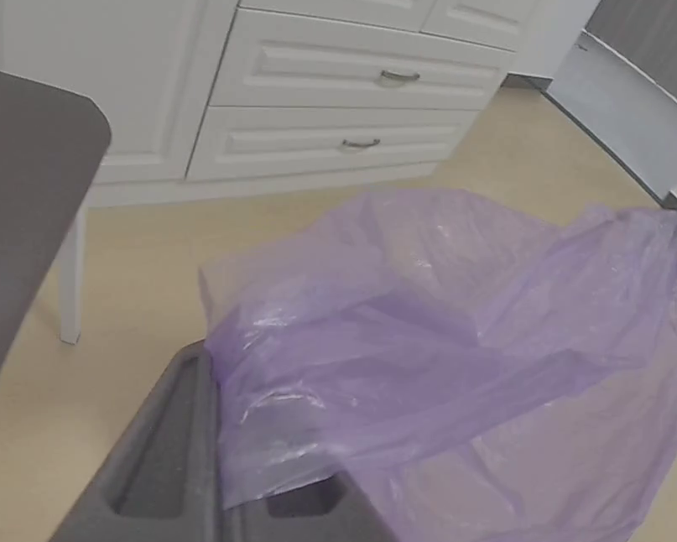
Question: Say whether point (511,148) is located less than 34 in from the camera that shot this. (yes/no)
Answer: No.

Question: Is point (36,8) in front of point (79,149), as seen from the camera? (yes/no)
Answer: No.

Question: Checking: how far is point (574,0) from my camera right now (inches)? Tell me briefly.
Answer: It's 77.7 in away.

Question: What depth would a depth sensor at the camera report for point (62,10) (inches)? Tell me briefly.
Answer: Depth: 15.5 in.

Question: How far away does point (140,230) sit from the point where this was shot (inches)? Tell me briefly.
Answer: 30.4 in from the camera.

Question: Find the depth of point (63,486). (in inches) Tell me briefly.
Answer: 19.7 in from the camera.

